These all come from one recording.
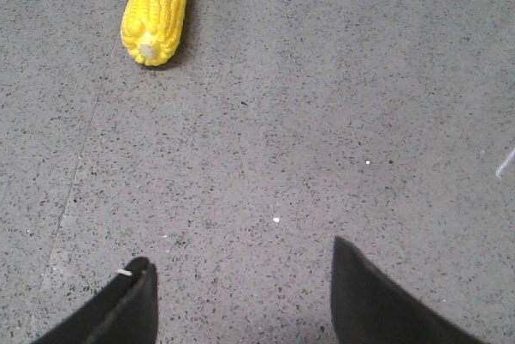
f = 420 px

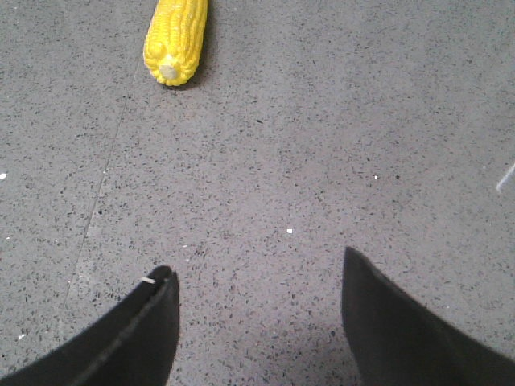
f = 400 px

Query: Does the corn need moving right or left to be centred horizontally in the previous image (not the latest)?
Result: right
